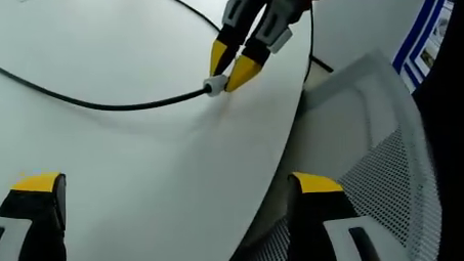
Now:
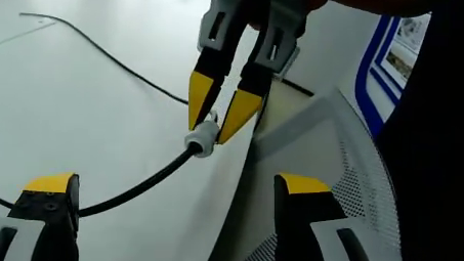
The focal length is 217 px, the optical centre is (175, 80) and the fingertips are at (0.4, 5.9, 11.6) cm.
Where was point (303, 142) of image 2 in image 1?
[348, 95]
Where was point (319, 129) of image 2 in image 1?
[361, 83]
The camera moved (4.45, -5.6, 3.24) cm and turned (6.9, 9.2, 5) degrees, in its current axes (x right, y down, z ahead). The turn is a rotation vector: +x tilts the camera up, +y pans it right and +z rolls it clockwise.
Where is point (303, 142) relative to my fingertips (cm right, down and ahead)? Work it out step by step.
Match in image 1: (348, 95)
Lens distortion: too large to triangulate
Estimated depth ≈ 26.7 cm
Right of the camera ≈ 18.6 cm
Down from the camera ≈ 9.1 cm
Offset = (right, down, depth) - fingertips = (18.6, 9.1, 26.7) - (0.4, 5.9, 11.6) = (18.2, 3.2, 15.1) cm
Would closing now pinch that exact spot? no
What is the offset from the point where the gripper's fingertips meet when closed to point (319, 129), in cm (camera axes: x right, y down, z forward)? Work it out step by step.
Match in image 1: (361, 83)
Lens distortion: too large to triangulate
Estimated depth ≈ 25.3 cm
Right of the camera ≈ 20.3 cm
Down from the camera ≈ 7.0 cm
Offset = (right, down, depth) - fingertips = (20.3, 7.0, 25.3) - (0.4, 5.9, 11.6) = (19.9, 1.1, 13.7) cm
Would closing now pinch that exact spot? no
